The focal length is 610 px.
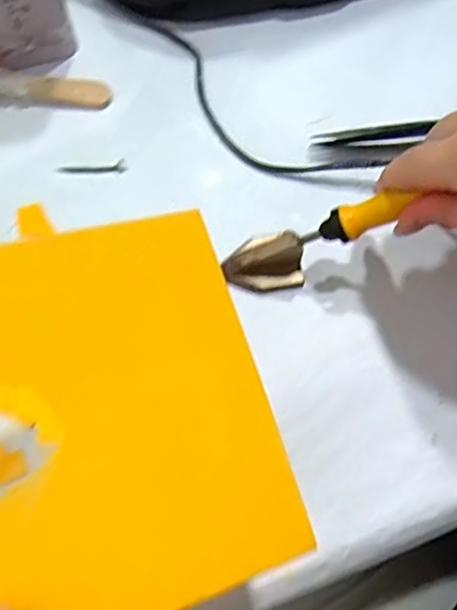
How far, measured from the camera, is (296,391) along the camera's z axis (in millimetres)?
353

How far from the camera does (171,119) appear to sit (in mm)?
412

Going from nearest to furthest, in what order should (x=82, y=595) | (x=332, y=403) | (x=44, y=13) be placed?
1. (x=82, y=595)
2. (x=332, y=403)
3. (x=44, y=13)

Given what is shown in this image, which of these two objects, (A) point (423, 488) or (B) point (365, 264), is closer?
(A) point (423, 488)

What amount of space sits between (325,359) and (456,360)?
77 mm

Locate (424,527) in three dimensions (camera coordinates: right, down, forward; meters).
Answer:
(0.106, 0.119, 0.329)

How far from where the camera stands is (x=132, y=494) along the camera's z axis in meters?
0.226

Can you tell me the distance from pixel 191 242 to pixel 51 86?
22.2cm

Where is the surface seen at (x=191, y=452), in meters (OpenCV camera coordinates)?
(-0.014, 0.056, 0.236)

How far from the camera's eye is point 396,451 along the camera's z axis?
34.2 cm

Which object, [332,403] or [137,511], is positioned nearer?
[137,511]

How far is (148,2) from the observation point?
1.414 feet

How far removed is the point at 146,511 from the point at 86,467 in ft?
0.089

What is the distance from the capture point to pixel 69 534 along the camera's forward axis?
8.46 inches

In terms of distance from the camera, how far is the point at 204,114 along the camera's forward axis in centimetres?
41.1

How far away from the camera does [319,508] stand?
33.2cm

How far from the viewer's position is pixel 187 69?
16.78 inches

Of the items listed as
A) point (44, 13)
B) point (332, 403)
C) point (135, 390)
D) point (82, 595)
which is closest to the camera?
point (82, 595)

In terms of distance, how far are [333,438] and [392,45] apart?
1.068ft

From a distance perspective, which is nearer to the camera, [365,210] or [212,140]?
[365,210]

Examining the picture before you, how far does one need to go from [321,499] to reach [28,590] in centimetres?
17.4

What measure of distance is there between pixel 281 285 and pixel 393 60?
252 millimetres

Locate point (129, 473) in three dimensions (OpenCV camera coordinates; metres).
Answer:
(-0.036, 0.062, 0.228)
